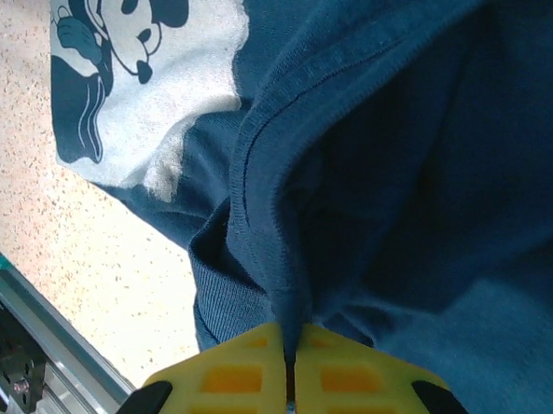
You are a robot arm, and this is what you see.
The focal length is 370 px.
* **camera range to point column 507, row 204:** 10 cm
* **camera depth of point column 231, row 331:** 11 cm
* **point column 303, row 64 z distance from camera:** 8 cm
